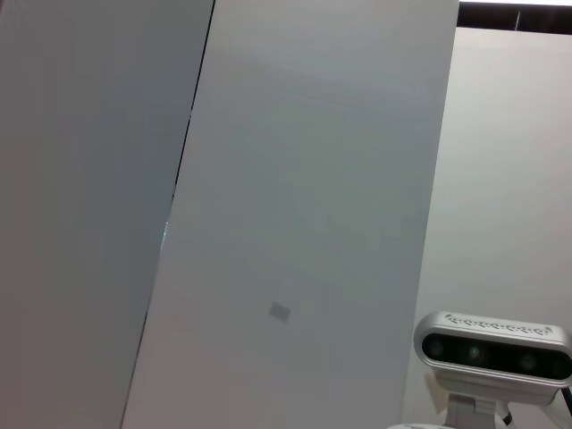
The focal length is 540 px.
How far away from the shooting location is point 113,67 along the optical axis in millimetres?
651

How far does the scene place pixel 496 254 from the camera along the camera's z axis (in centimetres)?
227.4

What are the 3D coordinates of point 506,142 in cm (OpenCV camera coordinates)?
(96.2, -31.8, 233.6)

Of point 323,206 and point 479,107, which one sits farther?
point 479,107

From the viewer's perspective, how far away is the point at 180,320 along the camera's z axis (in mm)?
830

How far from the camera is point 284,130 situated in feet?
2.84

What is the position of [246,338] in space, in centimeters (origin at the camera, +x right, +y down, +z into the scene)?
(-5.1, 18.3, 82.0)

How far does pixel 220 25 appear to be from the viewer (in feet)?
2.95

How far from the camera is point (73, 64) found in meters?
0.58

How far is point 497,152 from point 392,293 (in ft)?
5.69

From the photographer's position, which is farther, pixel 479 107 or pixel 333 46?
pixel 479 107

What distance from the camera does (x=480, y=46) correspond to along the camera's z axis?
258.2cm

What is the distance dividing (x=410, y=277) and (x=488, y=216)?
1624mm

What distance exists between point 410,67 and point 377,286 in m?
0.35

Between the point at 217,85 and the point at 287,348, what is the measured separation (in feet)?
1.41

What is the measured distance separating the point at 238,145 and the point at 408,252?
1.031ft

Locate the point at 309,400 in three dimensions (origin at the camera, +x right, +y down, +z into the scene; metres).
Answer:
(0.043, 0.270, 0.801)

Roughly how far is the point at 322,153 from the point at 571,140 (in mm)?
1872

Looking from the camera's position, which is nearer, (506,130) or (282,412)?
(282,412)

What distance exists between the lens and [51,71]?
54.9 centimetres

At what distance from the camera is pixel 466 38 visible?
8.666ft
